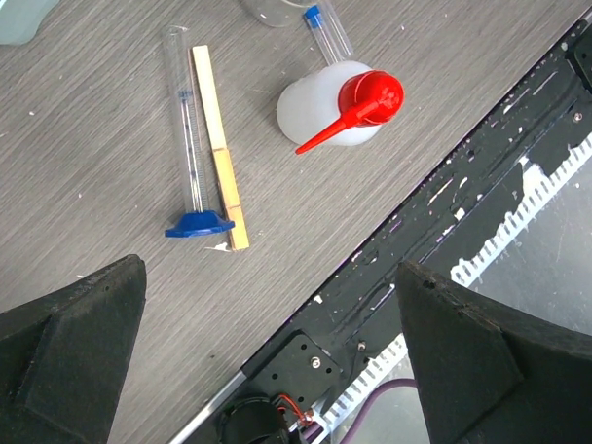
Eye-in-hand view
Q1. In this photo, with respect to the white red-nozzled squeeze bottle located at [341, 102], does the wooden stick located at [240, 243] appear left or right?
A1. left

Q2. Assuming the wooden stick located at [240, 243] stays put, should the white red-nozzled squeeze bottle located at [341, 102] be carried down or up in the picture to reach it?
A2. down

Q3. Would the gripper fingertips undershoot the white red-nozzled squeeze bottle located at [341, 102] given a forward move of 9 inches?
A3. no

